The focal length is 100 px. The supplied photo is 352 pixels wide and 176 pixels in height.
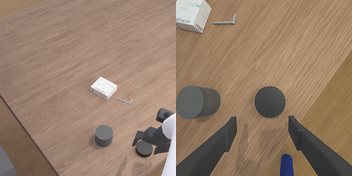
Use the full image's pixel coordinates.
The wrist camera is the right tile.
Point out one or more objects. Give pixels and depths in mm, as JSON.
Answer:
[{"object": "cap", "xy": [270, 101], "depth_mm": 170}, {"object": "box", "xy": [192, 14], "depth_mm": 225}, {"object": "cylinder", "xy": [197, 102], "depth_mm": 170}, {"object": "hex key", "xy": [226, 22], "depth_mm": 228}]

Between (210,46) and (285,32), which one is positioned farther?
(210,46)

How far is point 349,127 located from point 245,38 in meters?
0.942

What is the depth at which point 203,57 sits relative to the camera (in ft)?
0.775

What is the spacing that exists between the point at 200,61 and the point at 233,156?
0.731 feet

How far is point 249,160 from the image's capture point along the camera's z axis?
0.183m

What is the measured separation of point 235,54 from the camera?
0.717 feet

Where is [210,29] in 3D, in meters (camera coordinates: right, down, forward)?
(-0.133, -0.144, 0.243)

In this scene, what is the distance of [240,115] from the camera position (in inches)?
7.81

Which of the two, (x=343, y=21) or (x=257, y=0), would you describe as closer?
(x=343, y=21)

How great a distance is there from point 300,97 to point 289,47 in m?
0.099

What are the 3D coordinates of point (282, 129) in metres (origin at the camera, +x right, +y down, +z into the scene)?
(0.034, 0.075, 0.178)

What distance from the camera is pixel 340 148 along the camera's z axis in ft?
2.391

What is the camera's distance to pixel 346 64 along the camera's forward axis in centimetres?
79.0

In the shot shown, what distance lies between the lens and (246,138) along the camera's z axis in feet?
0.623

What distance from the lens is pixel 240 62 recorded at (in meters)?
0.213

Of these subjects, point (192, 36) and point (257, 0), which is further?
point (192, 36)

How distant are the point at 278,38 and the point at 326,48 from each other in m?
0.093
